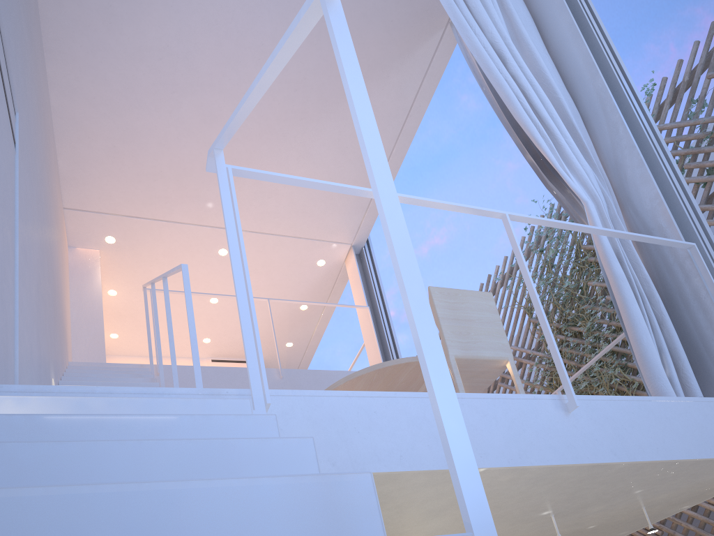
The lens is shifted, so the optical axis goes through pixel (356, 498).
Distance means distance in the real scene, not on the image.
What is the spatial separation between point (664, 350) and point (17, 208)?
1725 mm

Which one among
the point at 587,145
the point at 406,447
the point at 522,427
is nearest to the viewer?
the point at 406,447

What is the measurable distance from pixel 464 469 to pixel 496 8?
255 cm

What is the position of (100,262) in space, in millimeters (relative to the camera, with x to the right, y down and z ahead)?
(-1601, -1478, 3585)

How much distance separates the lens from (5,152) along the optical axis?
1.28 metres

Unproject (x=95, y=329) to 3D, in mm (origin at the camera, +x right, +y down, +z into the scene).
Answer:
(-1497, -966, 3281)

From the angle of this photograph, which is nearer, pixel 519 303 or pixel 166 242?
pixel 166 242

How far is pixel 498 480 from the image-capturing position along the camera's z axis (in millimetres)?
1170

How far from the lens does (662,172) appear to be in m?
1.81

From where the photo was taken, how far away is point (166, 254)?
3.63m

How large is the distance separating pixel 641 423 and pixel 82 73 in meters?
2.87

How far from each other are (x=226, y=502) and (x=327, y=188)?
1037 millimetres

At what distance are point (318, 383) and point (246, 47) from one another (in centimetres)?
158

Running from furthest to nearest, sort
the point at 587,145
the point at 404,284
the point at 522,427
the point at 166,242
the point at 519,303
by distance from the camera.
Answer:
the point at 519,303 → the point at 166,242 → the point at 587,145 → the point at 522,427 → the point at 404,284

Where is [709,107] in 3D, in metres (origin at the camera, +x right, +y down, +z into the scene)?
(2.09, -2.32, 3.40)

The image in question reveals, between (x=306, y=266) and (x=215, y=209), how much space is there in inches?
29.9

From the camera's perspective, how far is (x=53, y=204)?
2.48m

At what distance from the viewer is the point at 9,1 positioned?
145cm

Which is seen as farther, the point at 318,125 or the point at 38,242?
the point at 318,125

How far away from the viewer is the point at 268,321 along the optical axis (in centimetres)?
443

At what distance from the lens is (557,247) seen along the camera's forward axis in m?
4.25

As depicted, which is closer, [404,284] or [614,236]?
[404,284]

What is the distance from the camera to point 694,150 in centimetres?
342
